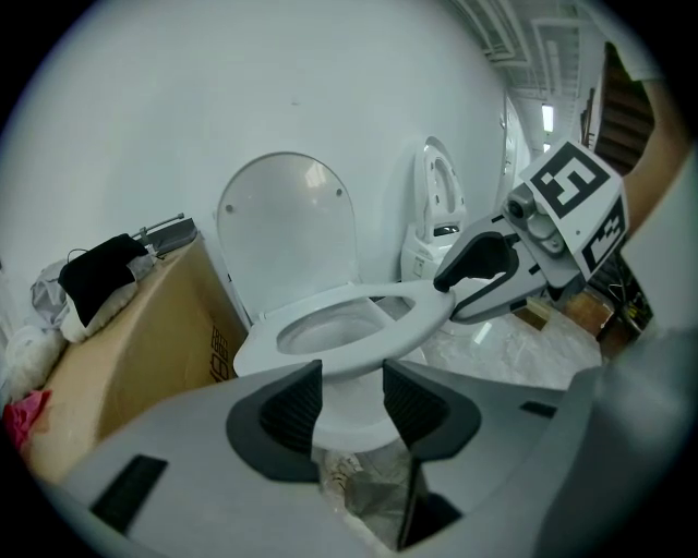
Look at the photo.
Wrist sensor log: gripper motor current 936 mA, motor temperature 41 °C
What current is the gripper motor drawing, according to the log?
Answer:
The gripper motor is drawing 936 mA.
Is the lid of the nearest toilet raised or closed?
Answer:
The lid of the nearest toilet is raised.
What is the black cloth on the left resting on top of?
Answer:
Pale bundled items on a cardboard box
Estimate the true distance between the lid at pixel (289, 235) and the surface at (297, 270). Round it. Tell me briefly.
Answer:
approx 10 cm
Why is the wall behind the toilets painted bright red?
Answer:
It isn't red; it's white.
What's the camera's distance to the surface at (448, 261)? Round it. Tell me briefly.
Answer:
Around 18 cm.
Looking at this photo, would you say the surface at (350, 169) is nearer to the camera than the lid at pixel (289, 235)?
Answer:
no
